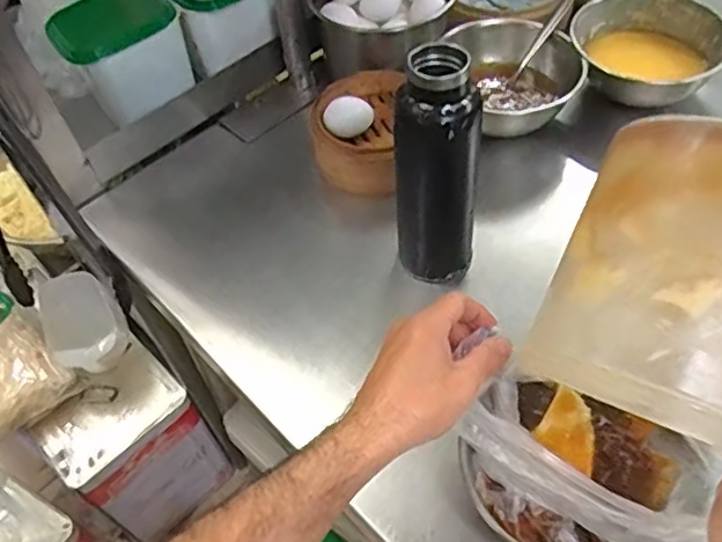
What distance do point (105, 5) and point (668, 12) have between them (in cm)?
67.0

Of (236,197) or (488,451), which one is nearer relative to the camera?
(488,451)

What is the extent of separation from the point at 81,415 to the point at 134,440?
11.2cm

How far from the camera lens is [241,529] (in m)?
0.370

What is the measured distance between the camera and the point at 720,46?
2.449 feet

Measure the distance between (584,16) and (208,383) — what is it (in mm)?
740

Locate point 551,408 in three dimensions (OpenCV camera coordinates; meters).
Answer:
(0.145, 0.105, 0.516)

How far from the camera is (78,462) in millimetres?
1105

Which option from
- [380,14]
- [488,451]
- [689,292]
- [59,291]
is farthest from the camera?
[59,291]

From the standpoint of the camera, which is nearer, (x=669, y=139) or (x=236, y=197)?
(x=669, y=139)

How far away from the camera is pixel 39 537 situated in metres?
1.031

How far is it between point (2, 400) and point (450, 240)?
0.823 meters

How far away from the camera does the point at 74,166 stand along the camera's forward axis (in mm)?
722

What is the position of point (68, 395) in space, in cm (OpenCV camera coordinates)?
(-48.5, 20.7, 112.3)

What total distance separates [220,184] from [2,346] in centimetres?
55.6

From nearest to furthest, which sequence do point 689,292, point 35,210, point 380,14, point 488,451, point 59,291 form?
point 689,292, point 488,451, point 380,14, point 59,291, point 35,210

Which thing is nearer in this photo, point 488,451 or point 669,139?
point 669,139

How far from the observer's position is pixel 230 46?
822 millimetres

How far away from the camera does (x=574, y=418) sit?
0.510 meters

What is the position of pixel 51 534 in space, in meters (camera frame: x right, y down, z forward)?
(-0.475, 0.404, 1.038)

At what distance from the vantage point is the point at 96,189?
75.9 cm

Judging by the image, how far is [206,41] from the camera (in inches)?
31.52

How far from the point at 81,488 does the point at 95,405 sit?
14.0cm
